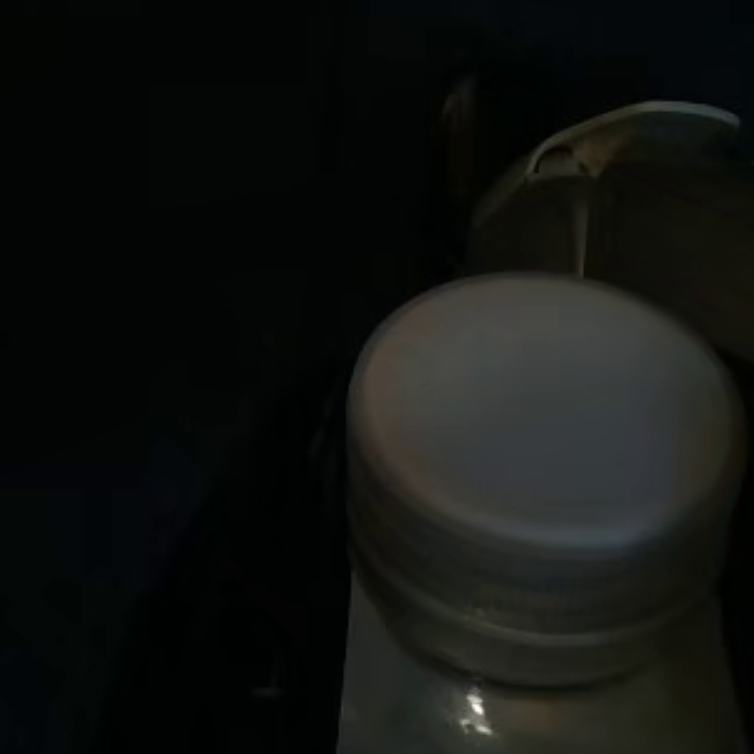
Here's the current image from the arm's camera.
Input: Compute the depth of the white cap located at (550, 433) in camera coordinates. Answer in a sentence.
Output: The camera is 3.3 in from the white cap located at (550, 433).
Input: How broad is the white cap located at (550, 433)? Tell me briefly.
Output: roughly 1.2 in
